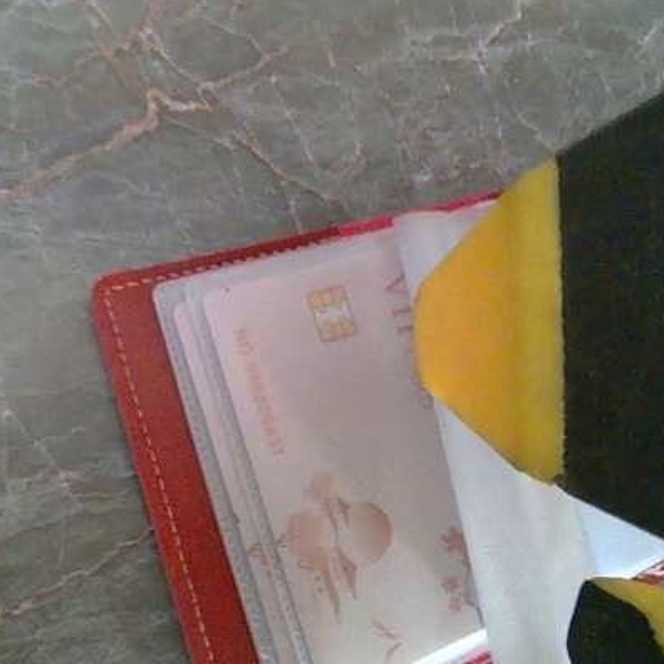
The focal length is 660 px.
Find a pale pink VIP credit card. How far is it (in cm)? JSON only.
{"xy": [311, 339], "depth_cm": 13.9}
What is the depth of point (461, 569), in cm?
14.1
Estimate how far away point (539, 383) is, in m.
0.070
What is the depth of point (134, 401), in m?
0.136
